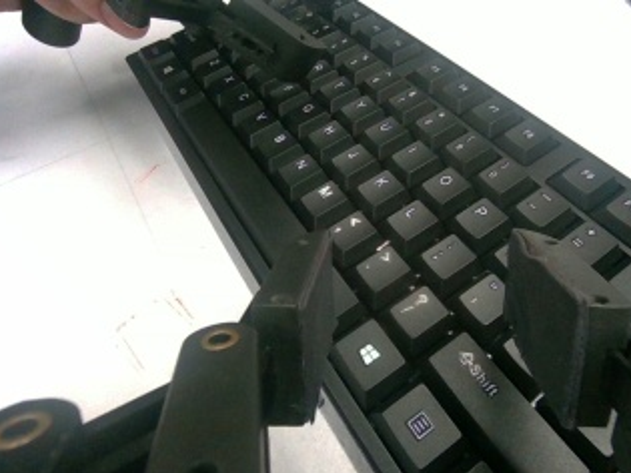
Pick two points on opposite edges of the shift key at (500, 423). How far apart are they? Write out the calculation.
Actual span ≈ 1.6 cm
Endpoints: (477, 444), (525, 401)
Span in pixels = √((525 − 477)² + (444 − 401)²) = 64 px
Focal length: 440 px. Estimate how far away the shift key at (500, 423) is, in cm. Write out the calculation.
Distance from the camera = focal length × actual span / span in pixels = 440 × 1.6 / 64 = 11.0 cm
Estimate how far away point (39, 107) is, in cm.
24.3
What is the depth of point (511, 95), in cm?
21.7
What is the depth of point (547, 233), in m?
0.14
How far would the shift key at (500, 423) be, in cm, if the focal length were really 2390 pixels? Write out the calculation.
Distance from the camera = focal length × actual span / span in pixels = 2390 × 1.6 / 64 = 59.8 cm
